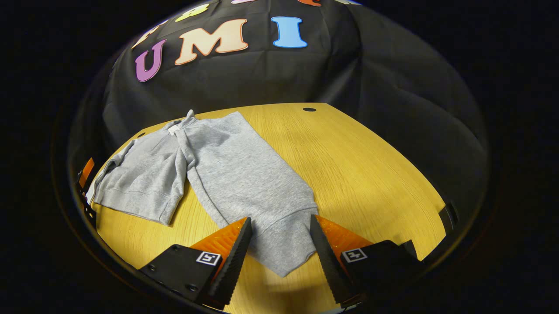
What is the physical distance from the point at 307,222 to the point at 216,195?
0.13m

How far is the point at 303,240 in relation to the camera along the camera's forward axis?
127 mm

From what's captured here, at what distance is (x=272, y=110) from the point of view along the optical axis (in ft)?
1.81

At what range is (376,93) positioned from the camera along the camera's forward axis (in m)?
0.50

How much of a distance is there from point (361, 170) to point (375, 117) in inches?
22.17

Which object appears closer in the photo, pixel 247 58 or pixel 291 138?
pixel 291 138

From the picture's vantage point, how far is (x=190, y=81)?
481 mm

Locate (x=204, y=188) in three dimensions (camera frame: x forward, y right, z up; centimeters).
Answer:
(19.8, -12.1, -5.0)

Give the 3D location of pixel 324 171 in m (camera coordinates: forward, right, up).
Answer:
(0.234, 0.076, -0.021)

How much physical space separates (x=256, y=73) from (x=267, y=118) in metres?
0.31

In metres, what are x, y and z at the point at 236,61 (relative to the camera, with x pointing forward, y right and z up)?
(0.465, -0.200, 0.521)

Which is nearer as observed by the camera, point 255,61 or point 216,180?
point 216,180

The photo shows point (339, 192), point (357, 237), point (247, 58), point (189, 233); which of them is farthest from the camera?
point (247, 58)

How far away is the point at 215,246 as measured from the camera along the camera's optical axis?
0.08 metres

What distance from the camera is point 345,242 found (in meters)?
0.08

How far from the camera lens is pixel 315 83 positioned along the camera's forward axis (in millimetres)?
590

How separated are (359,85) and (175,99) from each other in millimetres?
1003

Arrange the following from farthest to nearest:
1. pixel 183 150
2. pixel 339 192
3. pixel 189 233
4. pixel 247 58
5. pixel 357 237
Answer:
pixel 247 58 > pixel 183 150 > pixel 339 192 > pixel 189 233 > pixel 357 237

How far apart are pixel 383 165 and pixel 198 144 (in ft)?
1.34

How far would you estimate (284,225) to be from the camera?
140mm

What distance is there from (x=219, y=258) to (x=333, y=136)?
361 millimetres

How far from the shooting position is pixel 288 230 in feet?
0.45

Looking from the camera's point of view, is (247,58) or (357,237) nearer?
(357,237)
